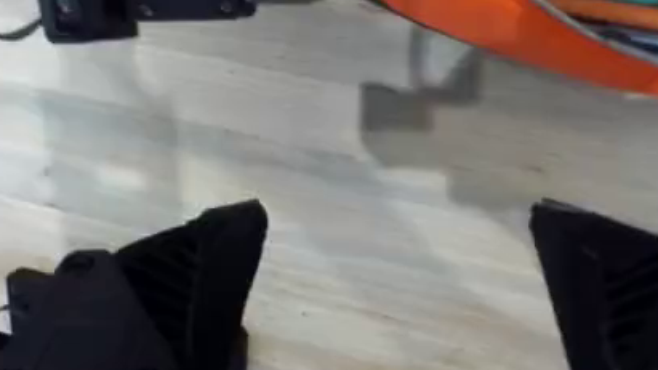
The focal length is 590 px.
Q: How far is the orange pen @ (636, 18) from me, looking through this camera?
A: roughly 255 mm
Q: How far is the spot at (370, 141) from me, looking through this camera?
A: roughly 370 mm
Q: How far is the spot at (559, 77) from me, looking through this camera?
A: roughly 321 mm
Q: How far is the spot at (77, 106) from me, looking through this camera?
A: roughly 431 mm
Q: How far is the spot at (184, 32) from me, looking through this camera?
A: roughly 385 mm
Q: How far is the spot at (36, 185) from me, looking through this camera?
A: roughly 467 mm
